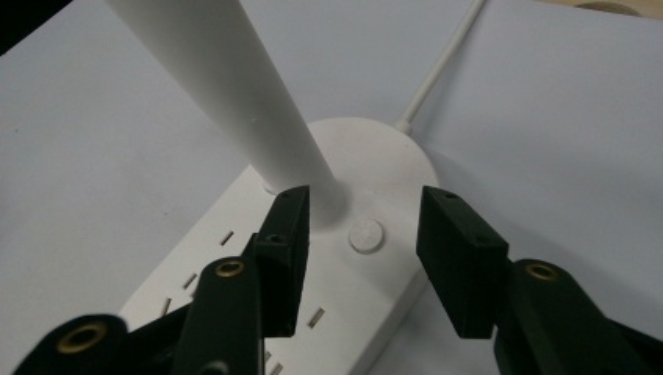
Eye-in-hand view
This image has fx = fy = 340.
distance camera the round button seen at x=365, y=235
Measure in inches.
5.3 inches
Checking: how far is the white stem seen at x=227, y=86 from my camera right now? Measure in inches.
3.0 inches
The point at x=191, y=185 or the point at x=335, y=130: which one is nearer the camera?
The point at x=335, y=130
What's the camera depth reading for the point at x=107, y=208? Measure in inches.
9.2 inches
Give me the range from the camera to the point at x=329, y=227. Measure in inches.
5.6 inches
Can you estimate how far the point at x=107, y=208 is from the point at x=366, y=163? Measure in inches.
7.5 inches
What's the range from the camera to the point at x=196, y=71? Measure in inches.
2.9 inches
